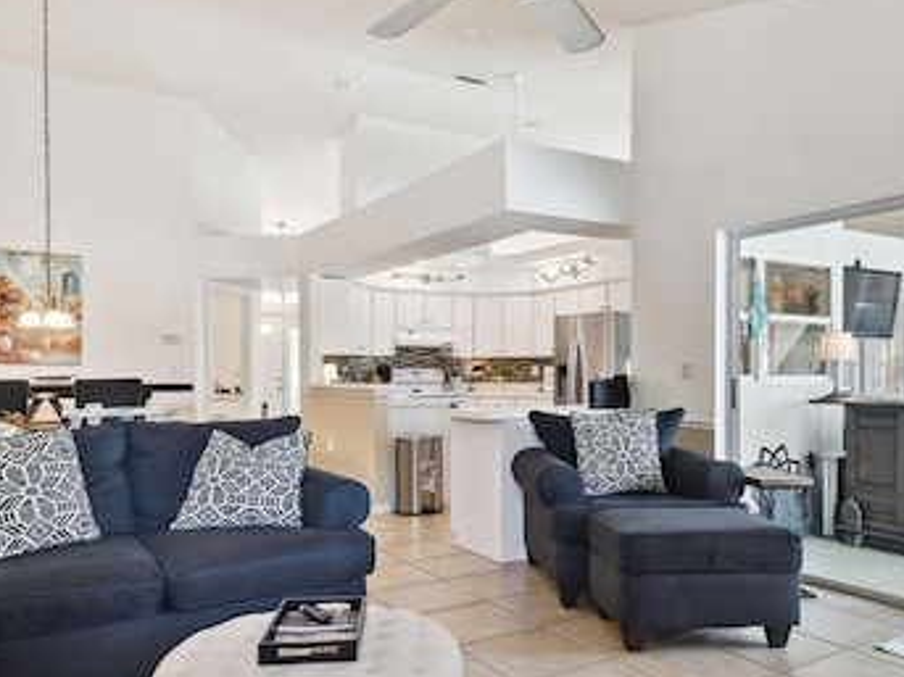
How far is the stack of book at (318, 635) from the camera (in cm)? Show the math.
Endpoints: (264, 633), (364, 629)
Physical size ≈ 26.4 cm
Size in pixels = √((364 - 264)² + (633 - 629)²) = 100 px
Focal length ≈ 740 px
Depth = focal length · physical size / size in pixels = 740 · 26.4 / 100 = 195.4 cm
